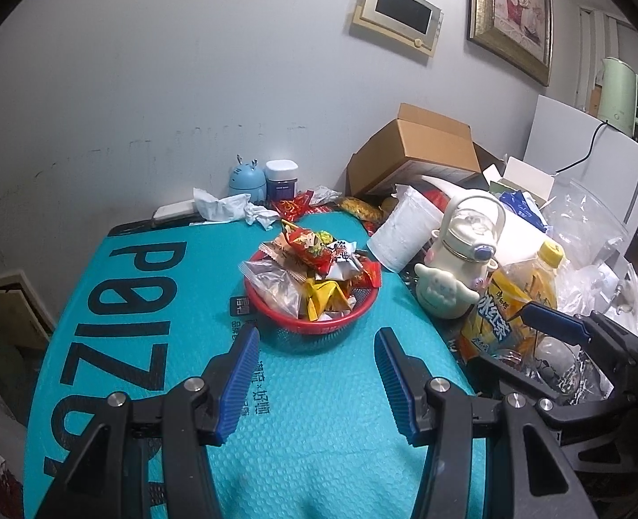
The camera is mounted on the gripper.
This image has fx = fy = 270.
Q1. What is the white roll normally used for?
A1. Wiping or cleaning things

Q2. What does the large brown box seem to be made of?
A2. It seems to be made of cardboard.

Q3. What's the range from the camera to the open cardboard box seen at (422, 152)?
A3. The camera is 47.1 cm from the open cardboard box seen at (422, 152).

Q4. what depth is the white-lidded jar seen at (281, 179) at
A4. It's roughly 57.6 cm from the lens.

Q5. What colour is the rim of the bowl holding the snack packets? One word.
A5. Red

